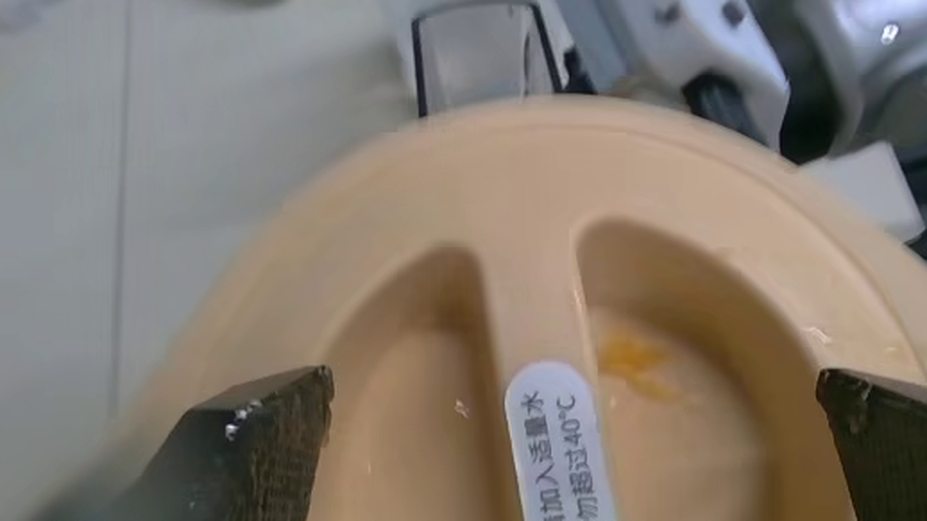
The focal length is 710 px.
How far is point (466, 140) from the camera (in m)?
0.118
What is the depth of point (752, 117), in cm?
16.7
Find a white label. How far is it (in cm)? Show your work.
Position in the image: (550, 403)
Opposite edges: (524, 514), (612, 499)
Size in the image = sqrt((612 - 524)^2 + (514 - 499)^2) = 89 px
Actual size: about 1.2 cm
Depth = focal length * actual size / size in the image = 710 * 1.2 / 89 = 9.6 cm
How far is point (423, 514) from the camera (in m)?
0.107
